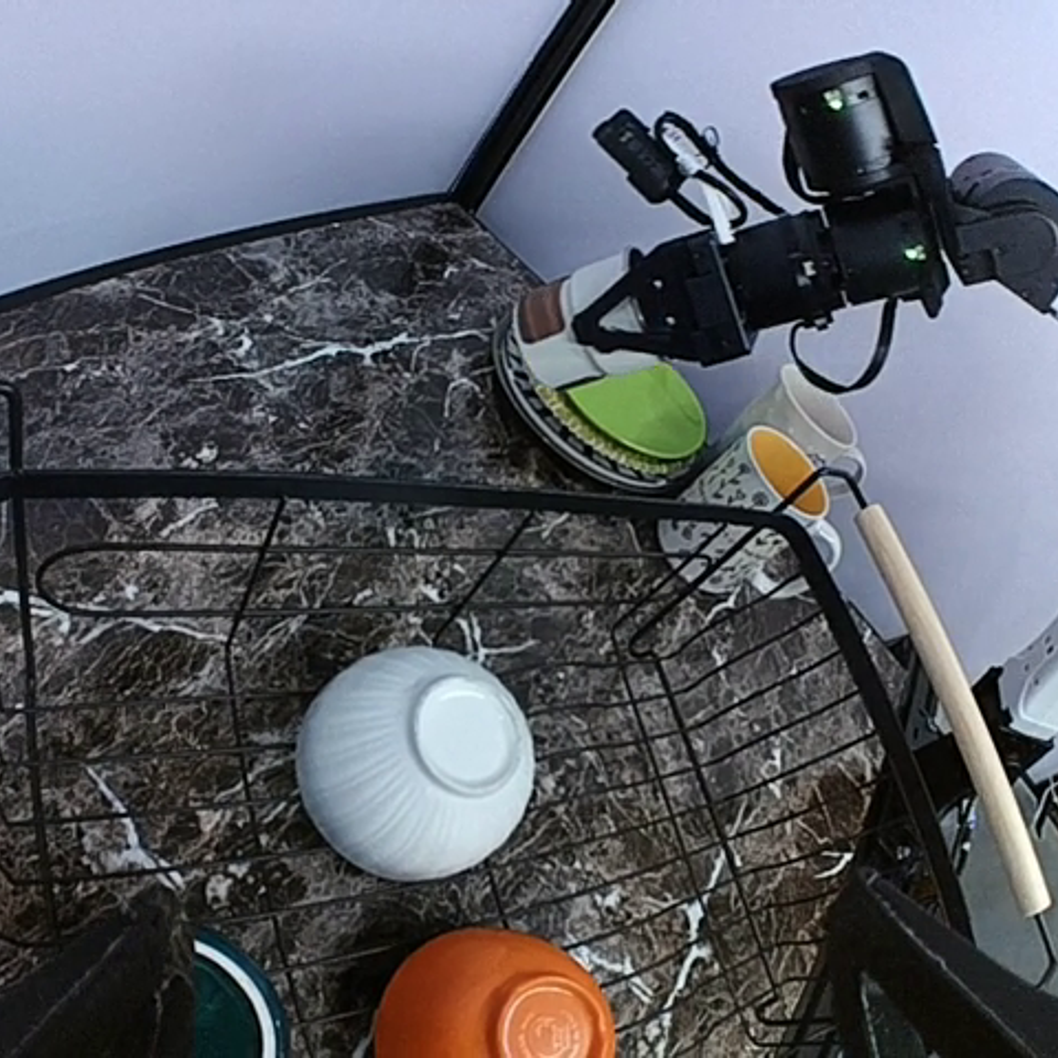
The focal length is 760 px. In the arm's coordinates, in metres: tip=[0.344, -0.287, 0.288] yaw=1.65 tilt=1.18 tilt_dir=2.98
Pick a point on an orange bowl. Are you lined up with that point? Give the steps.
Orange bowl: at (481, 992)
Spot straight below the gripper: (259, 992)
Gap right in the image ≈ 0.099 m
Gap up in the image ≈ 0.011 m
Image right, in the arm's axes = (cos(yaw), sin(yaw)) = (cos(1.65), sin(1.65)) = (-0.079, 0.997)
Image up, in the arm's axes = (-sin(yaw), cos(yaw)) = (-0.997, -0.079)
Move = gap right * image right + gap up * image up = 0.099 * (-0.079, 0.997) + 0.011 * (-0.997, -0.079) = (-0.019, 0.098) m
New position = tip + move = (0.344, -0.287) + (-0.019, 0.098) = (0.325, -0.189) m
Distance to move = sqrt((-0.019)^2 + 0.098^2) = 0.100 m
Lined up (within 0.02 m)? 0.100 >= 0.02, so no
